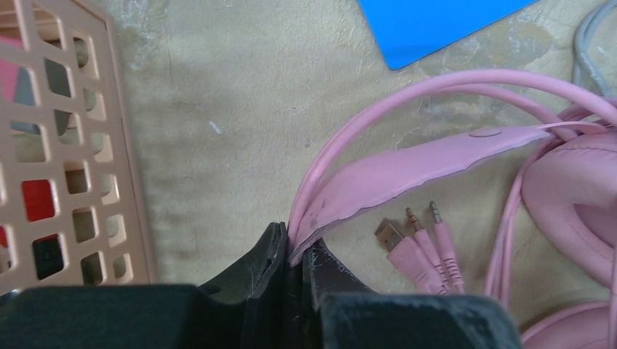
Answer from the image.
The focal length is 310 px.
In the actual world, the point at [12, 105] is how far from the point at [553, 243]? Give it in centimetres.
Approximately 25.7 centimetres.
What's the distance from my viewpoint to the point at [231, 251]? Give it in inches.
It's 7.2 inches away.
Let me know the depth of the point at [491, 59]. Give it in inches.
It's about 7.2 inches away.
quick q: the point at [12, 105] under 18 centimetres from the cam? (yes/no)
Yes.
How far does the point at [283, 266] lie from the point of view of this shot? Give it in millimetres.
It's roughly 93 millimetres from the lens.
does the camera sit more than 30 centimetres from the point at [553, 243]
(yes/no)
No.
